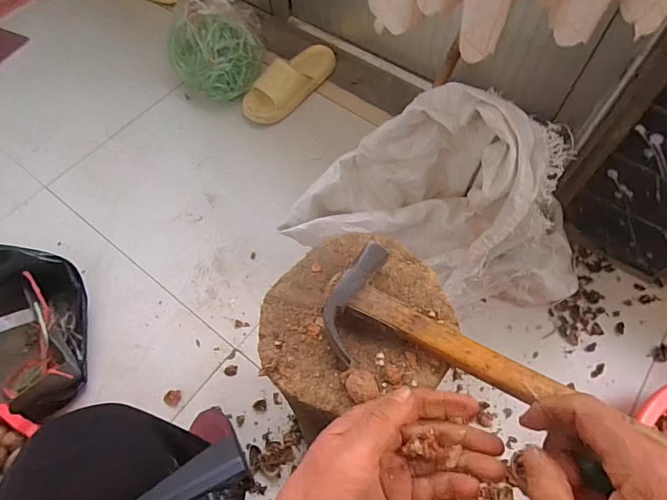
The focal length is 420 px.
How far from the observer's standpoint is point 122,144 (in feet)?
3.335

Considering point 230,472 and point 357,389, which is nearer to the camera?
point 230,472

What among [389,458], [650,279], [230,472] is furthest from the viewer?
[650,279]

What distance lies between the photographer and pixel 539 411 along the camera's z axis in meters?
0.253

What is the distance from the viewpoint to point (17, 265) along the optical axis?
74.3 cm

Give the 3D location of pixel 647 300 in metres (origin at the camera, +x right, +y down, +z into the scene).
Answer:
(0.588, 0.095, 0.792)

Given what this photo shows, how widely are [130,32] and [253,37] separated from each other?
446 mm

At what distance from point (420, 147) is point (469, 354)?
393mm

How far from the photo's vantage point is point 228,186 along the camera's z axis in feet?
3.089

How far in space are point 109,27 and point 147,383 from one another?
1.059 meters

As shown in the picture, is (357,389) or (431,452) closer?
(431,452)

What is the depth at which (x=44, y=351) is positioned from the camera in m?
0.722

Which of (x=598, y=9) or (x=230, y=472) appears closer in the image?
(x=230, y=472)

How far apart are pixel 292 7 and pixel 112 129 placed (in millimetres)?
563

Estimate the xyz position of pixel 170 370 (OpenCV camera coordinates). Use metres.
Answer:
(-0.295, 0.218, 0.763)

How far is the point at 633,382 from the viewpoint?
727 mm

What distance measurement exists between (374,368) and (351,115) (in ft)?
2.747

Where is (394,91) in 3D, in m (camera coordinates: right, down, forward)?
(0.154, -0.400, 1.065)

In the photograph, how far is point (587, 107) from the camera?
800 mm

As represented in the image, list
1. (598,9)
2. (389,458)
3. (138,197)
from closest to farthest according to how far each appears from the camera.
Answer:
(389,458) < (598,9) < (138,197)

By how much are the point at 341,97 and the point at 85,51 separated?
74.0 cm

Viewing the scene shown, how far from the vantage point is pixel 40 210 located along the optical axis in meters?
0.928

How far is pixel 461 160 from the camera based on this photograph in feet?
2.075
